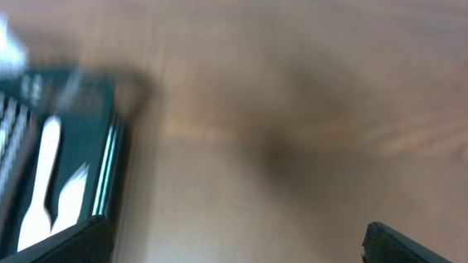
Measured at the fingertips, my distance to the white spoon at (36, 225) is 11.7 inches.
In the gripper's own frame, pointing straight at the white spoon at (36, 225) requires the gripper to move down.
